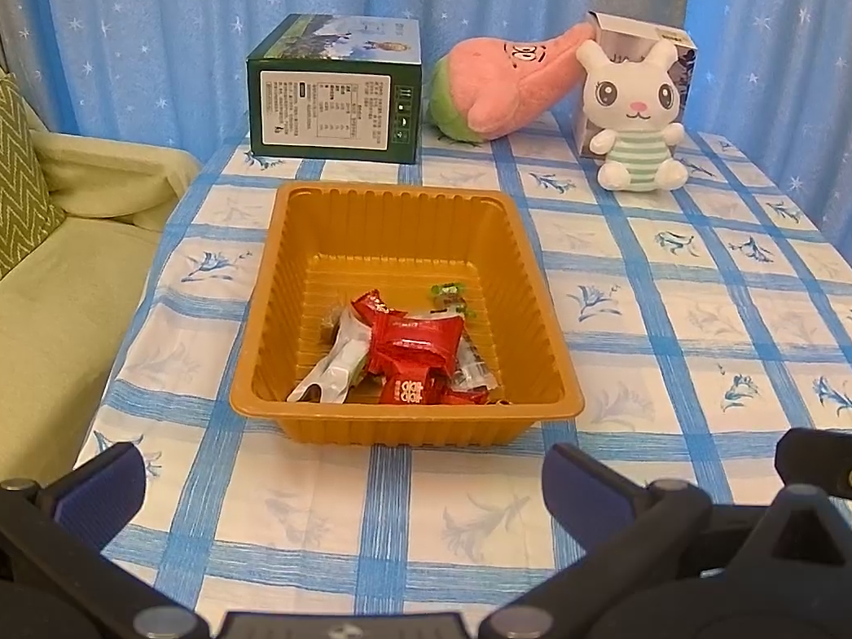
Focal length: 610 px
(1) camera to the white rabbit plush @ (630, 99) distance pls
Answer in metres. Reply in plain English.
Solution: Looks like 0.625 m.
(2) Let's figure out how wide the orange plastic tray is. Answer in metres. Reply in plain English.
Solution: It measures about 0.213 m.
